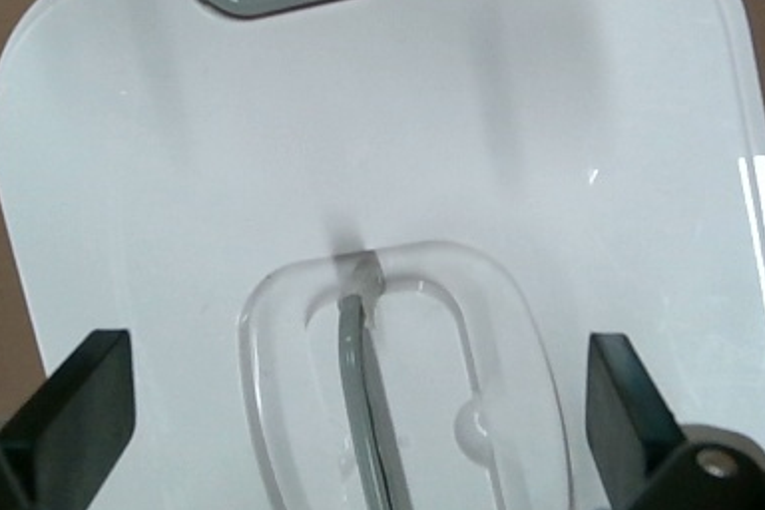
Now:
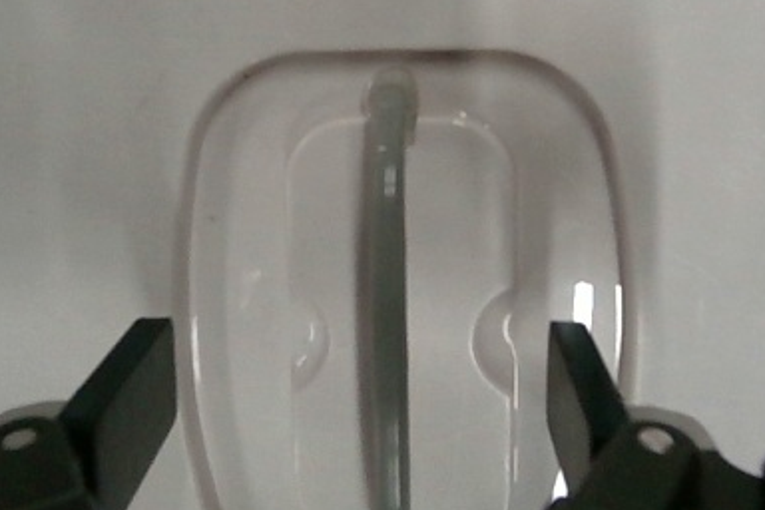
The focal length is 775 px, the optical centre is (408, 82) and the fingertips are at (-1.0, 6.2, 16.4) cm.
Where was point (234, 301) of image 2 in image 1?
[291, 429]
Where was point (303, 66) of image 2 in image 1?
[305, 266]
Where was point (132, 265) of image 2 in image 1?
[220, 419]
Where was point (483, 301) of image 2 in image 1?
[457, 405]
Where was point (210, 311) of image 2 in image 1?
[277, 438]
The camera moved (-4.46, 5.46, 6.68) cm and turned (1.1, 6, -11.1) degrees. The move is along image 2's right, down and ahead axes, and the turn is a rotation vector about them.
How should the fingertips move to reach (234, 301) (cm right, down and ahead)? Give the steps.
Match in image 1: (291, 429)
Lens distortion: small
Without the rotation = (291, 429) rotated by (-1.1, -6, 11.1) degrees = (136, 418)
Parallax in y = 418 - 301 = 117 px
Pixels from centre = 418 - 82 = 336 px
Depth = (focal length × move down - pixels from centre × move ahead) / parallax = (775 × 5.46 - 336 × 6.68) / 117 = (4231.5 - 2244.48) / 117 = 1987.02 / 117 = 17.0 cm
Right of the camera = (x - centre x) × depth / focal length = (234 - 408) × 17.0 / 775 = -3.8 cm
Down from the camera = (y - centre y) × depth / focal length = (301 - 82) × 17.0 / 775 = 4.8 cm
From the fingertips = (right, down, depth) - fingertips = (-3.8, 4.8, 17.0) - (-1.0, 6.2, 16.4) = (-2.8, -1.4, 0.6) cm
Between the fingers? maybe
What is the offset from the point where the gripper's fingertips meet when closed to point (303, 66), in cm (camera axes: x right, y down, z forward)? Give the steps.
Match in image 1: (305, 266)
Lens distortion: small
Without the rotation = (305, 266) rotated by (-1.1, -6, 11.1) degrees = (185, 254)
Parallax in y = 254 - 66 = 188 px
Pixels from centre = 254 - 82 = 172 px
Depth = (focal length × move down - pixels from centre × move ahead) / parallax = (775 × 5.46 - 172 × 6.68) / 188 = (4231.5 - 1148.96) / 188 = 3082.54 / 188 = 16.4 cm
Right of the camera = (x - centre x) × depth / focal length = (303 - 408) × 16.4 / 775 = -2.2 cm
Down from the camera = (y - centre y) × depth / focal length = (66 - 82) × 16.4 / 775 = -0.3 cm
From the fingertips = (right, down, depth) - fingertips = (-2.2, -0.3, 16.4) - (-1.0, 6.2, 16.4) = (-1.2, -6.5, 0.0) cm
Between the fingers? no
